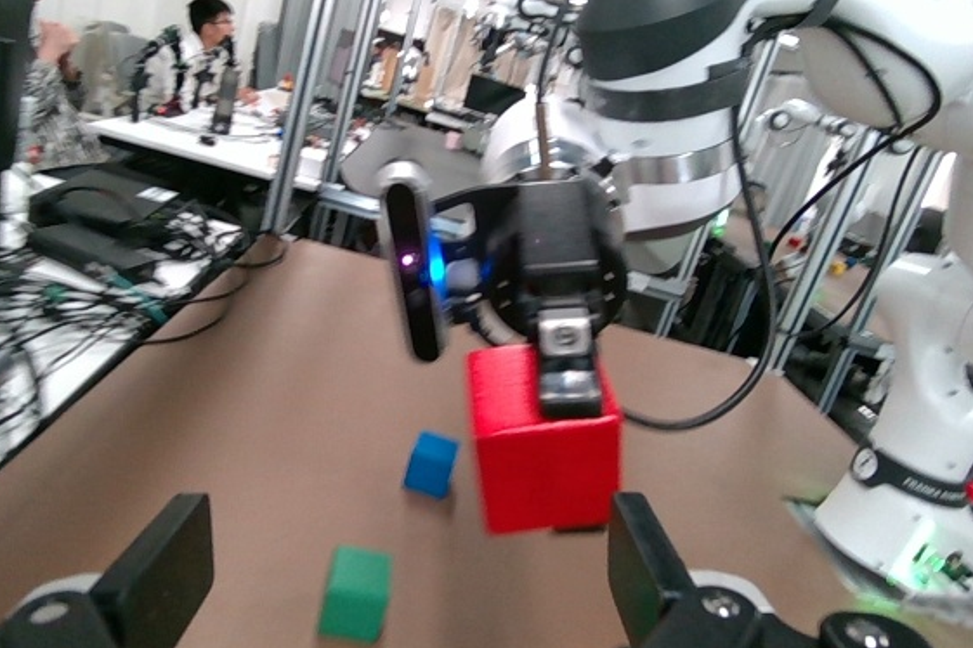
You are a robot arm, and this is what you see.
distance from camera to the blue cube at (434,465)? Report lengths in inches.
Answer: Maybe 29.8 in.
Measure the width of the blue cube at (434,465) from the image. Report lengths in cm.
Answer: 5.1 cm, roughly.
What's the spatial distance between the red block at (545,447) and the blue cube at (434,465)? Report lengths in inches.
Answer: approx 18.2 in
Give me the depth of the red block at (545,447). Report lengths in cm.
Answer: 32.3 cm or so.
